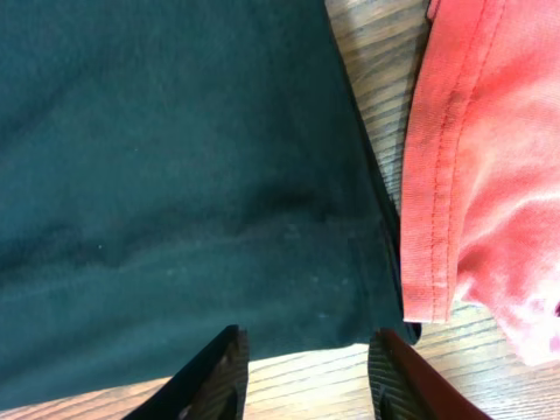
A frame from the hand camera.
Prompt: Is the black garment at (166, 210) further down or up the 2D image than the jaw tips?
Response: Up.

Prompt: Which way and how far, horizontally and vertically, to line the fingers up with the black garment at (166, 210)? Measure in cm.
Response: 6.3 centimetres left, 0.0 centimetres up.

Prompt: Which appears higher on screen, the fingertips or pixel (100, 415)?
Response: The fingertips.

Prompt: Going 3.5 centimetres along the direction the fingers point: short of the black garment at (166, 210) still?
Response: Yes.

